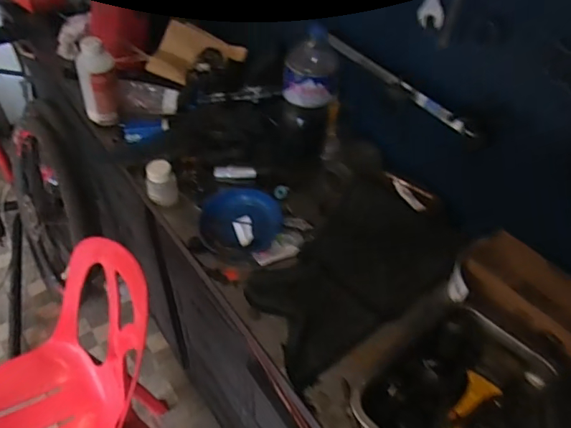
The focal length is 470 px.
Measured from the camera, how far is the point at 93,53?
0.919m

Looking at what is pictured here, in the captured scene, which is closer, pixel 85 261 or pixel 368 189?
pixel 368 189

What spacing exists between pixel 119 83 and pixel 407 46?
61.9 centimetres

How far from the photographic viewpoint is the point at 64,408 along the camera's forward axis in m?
1.036

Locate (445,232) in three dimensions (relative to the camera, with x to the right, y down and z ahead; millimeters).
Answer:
(268, 31, 787)

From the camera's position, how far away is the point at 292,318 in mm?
695

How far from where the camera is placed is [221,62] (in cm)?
111.9

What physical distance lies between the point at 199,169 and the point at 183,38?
41.4 cm

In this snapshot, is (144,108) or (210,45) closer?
(144,108)

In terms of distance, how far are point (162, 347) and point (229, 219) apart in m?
0.908

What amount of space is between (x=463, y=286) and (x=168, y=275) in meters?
0.706

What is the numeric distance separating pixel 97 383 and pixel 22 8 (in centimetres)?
106.9

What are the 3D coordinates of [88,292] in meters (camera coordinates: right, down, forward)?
(-0.707, 0.282, 1.685)

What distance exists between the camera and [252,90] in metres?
1.003

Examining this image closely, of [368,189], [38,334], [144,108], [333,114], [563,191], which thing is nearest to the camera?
[563,191]

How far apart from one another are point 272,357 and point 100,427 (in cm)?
58.1

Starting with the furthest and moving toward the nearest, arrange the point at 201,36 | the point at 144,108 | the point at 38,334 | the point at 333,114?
the point at 38,334
the point at 201,36
the point at 144,108
the point at 333,114

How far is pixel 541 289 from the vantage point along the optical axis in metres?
0.657

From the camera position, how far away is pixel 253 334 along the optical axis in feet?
2.234

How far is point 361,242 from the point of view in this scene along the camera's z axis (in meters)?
0.775

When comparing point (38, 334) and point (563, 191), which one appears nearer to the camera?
point (563, 191)

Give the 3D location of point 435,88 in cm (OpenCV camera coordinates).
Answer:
(23.2, -19.3, 72.4)

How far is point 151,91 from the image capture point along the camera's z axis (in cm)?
103.8
